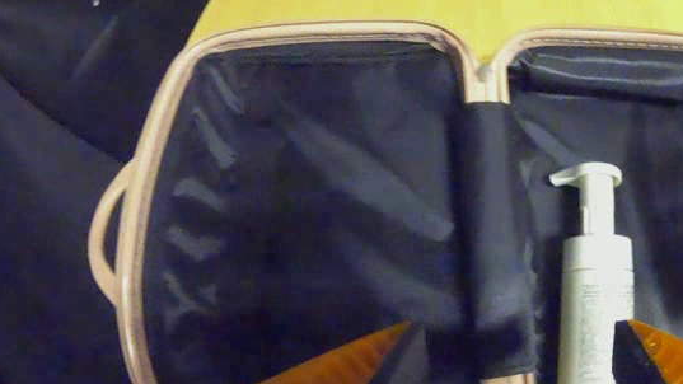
The vector from the white pump bottle @ (x=593, y=307) to the suitcase @ (x=322, y=29) has a length of 0.267 m.
Seen from the camera, the suitcase @ (x=322, y=29) lies at a depth of 0.268 m.
The distance between the lens and the white pump bottle @ (x=593, y=307) is 0.188 m.
The distance from the spot at pixel (x=503, y=313) to the spot at pixel (x=546, y=112) is 0.169 m.
From where the picture was taken, the spot at pixel (x=623, y=74) is about 0.229 m away.
Of the two, the spot at pixel (x=350, y=173) and the spot at pixel (x=503, y=313), the farther is the spot at pixel (x=350, y=173).
